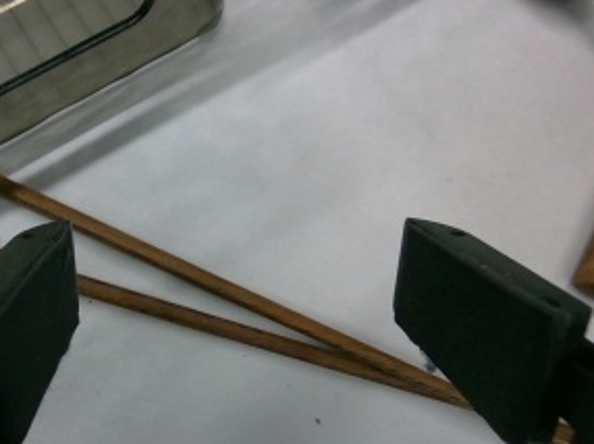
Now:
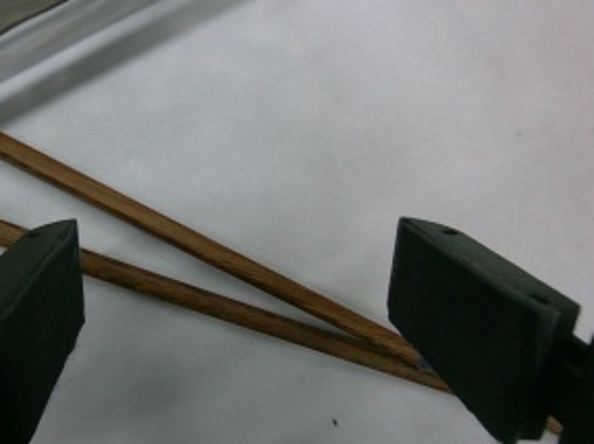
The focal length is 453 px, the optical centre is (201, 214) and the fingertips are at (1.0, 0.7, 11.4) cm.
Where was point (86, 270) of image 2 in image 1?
[110, 298]
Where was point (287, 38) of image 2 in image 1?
[261, 114]
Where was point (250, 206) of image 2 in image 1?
[238, 244]
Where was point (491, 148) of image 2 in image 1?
[427, 191]
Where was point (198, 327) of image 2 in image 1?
[200, 343]
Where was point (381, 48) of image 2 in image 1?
[334, 118]
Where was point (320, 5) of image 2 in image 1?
[286, 88]
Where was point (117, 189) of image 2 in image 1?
[133, 235]
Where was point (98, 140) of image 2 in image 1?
[118, 197]
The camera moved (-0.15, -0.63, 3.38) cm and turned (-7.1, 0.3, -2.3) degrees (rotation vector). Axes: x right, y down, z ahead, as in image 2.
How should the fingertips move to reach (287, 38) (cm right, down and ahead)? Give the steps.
Match in image 1: (261, 114)
Lens distortion: small
With the camera's turn undone = (261, 114) rotated by (7.1, -0.3, 2.3) degrees = (266, 56)
Shift in x = 266 - 287 = -21 px
Pixels from centre = 266 - 201 = 65 px
Depth = (focal length · move right - pixels from centre · move ahead) / shift = (453 · (-0.15) - 65 · 3.38) / (-21) = (-67.95 - 219.7) / (-21) = -287.65 / (-21) = 13.7 cm
Right of the camera = (x - centre x) · depth / focal length = (287 - 201) · 13.7 / 453 = 2.6 cm
Down from the camera = (y - centre y) · depth / focal length = (38 - 214) · 13.7 / 453 = -5.3 cm
From the fingertips = (right, down, depth) - fingertips = (2.6, -5.3, 13.7) - (1.0, 0.7, 11.4) = (1.6, -6.0, 2.3) cm
Would closing now pinch that exact spot? no
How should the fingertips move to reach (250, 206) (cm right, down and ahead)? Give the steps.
Match in image 1: (238, 244)
Lens distortion: small
With the camera's turn undone = (238, 244) rotated by (7.1, -0.3, 2.3) degrees = (235, 189)
Shift in y = 189 - 206 = -17 px
Pixels from centre = 189 - 214 = -25 px
Depth = (focal length · move down - pixels from centre · move ahead) / shift = (453 · (-0.63) - (-25) · 3.38) / (-17) = (-285.39 - (-84.5)) / (-17) = -200.89 / (-17) = 11.8 cm
Right of the camera = (x - centre x) · depth / focal length = (250 - 201) · 11.8 / 453 = 1.3 cm
Down from the camera = (y - centre y) · depth / focal length = (206 - 214) · 11.8 / 453 = -0.2 cm
From the fingertips = (right, down, depth) - fingertips = (1.3, -0.2, 11.8) - (1.0, 0.7, 11.4) = (0.3, -0.9, 0.4) cm
Would closing now pinch that exact spot? maybe
